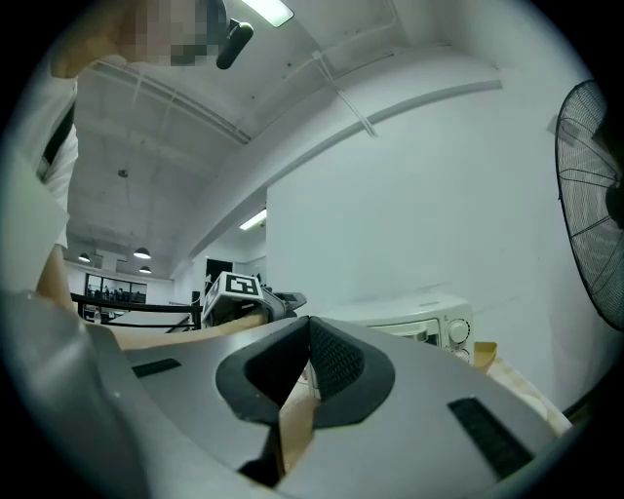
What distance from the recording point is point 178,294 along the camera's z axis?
362.6 cm

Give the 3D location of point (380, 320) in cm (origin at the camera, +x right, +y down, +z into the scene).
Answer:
(15.1, 16.2, 28.6)

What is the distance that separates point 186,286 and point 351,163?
15.846 feet

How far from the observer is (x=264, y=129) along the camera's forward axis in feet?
5.731

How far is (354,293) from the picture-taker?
68.1 cm

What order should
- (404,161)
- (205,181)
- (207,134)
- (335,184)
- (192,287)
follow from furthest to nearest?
1. (192,287)
2. (205,181)
3. (207,134)
4. (335,184)
5. (404,161)

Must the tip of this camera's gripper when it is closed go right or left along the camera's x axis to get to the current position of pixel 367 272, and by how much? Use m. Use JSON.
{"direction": "right", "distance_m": 0.269}

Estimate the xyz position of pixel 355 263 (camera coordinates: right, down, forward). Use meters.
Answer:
(0.217, 0.087, 0.713)

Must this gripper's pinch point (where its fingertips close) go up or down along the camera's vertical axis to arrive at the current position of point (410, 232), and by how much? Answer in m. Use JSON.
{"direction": "up", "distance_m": 0.115}

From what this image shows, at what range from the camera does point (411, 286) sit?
542 millimetres

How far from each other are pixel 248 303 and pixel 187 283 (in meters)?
4.690

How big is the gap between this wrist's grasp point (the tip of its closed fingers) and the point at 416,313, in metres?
0.278

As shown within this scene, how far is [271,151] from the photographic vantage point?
4.636ft

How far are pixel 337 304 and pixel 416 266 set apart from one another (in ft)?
1.357

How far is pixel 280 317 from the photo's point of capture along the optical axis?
216 millimetres

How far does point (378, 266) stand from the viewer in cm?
64.3

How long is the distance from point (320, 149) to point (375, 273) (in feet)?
3.268

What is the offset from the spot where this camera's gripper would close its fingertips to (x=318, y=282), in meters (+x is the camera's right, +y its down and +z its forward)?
(0.044, 0.149, 0.706)

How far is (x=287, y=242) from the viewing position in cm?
102.6

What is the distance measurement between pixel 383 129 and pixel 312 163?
568mm

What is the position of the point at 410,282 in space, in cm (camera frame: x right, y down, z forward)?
(42.1, 15.3, 54.8)

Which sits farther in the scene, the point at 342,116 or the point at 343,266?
the point at 342,116

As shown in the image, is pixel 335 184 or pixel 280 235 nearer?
pixel 335 184

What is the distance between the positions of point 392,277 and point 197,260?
4474 mm

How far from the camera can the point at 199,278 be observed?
3358mm

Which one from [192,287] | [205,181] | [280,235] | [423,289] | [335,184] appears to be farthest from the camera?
[192,287]

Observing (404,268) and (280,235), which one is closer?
(404,268)
